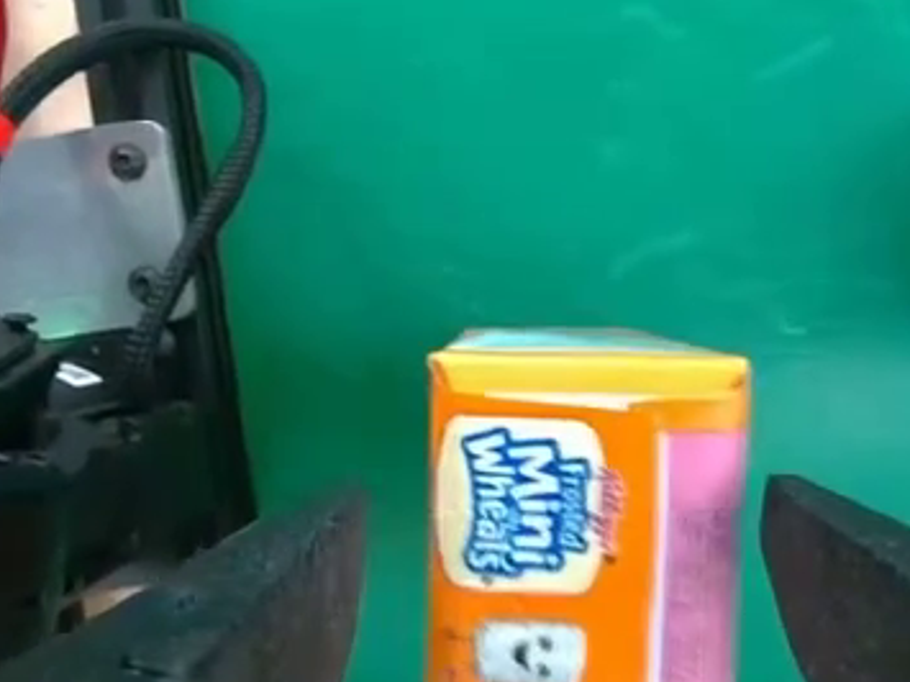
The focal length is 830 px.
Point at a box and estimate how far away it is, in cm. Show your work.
Pixel: (590, 419)
Opposite edges: (432, 572), (737, 578)
Size in pixels = √((737 − 432)² + (578 − 572)²) = 305 px
Real size ≈ 3.7 cm
Distance from the camera = focal length × real size ÷ size in pixels = 830 × 3.7 ÷ 305 = 10.1 cm
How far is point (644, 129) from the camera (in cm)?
22.1
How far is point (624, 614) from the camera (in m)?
0.099
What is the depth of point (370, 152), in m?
0.220
